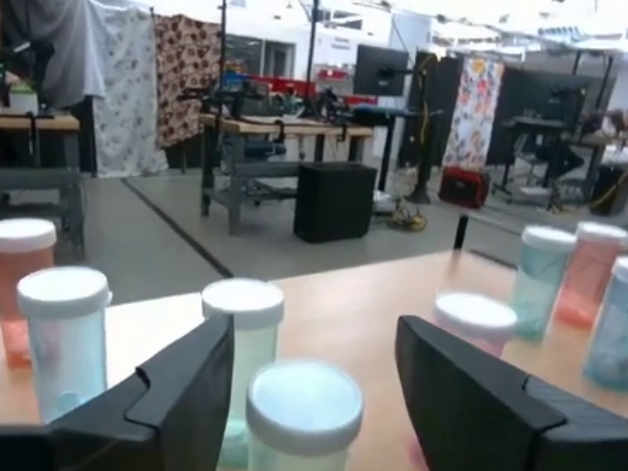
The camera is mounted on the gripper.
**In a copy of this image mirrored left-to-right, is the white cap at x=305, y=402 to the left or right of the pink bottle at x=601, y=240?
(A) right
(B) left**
(A) right

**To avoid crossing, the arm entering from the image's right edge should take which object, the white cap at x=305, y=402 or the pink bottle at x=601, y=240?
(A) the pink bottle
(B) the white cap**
(A) the pink bottle

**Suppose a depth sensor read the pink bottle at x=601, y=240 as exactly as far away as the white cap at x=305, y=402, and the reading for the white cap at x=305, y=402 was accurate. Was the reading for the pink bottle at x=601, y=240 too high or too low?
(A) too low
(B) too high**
(A) too low

